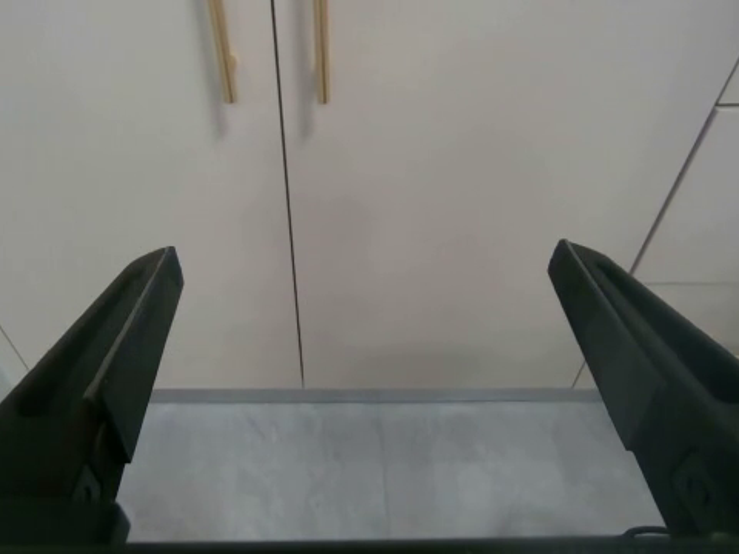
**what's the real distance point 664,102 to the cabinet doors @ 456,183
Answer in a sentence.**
The straight-line distance between point 664,102 and the cabinet doors @ 456,183 is 7.0 inches.

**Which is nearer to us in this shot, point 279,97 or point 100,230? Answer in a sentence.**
Looking at point 279,97 and point 100,230, what sits nearer the lens is point 279,97.

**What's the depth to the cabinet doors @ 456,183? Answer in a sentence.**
The range from the camera to the cabinet doors @ 456,183 is 18.5 inches.

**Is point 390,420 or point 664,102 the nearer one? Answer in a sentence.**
Out of point 390,420 and point 664,102, closest to the camera is point 664,102.

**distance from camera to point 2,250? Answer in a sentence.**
In camera coordinates, point 2,250 has a depth of 19.7 inches.

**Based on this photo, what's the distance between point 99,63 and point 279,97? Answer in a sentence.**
The actual distance between point 99,63 and point 279,97 is close to 5.8 inches.

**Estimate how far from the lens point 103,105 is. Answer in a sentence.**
From the viewpoint of this photo, point 103,105 is 16.1 inches away.

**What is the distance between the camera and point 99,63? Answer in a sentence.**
The camera sees point 99,63 at a depth of 15.2 inches.

